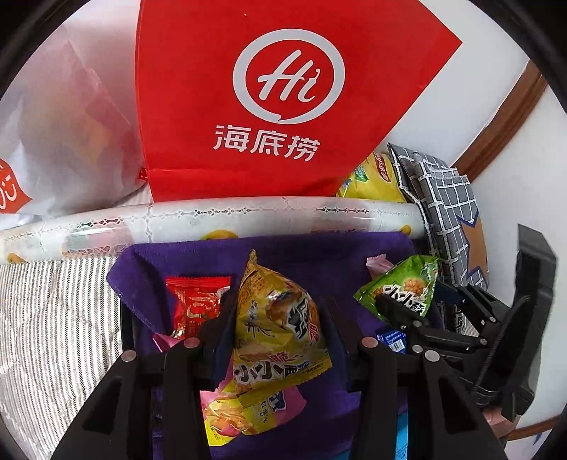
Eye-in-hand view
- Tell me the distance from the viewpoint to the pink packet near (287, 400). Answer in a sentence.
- That's 12.9 cm.
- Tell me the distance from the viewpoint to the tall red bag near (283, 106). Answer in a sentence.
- That's 14.6 cm.
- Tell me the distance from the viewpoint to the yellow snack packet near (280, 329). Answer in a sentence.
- That's 8.6 cm.
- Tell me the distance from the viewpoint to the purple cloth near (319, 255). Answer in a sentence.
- That's 22.7 cm.
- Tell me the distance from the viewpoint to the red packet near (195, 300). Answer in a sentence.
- That's 15.6 cm.
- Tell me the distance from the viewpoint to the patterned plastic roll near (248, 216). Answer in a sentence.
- That's 18.4 cm.
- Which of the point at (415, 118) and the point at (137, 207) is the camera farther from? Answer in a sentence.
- It's the point at (415, 118).
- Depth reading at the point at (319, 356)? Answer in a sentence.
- That's 9.8 cm.
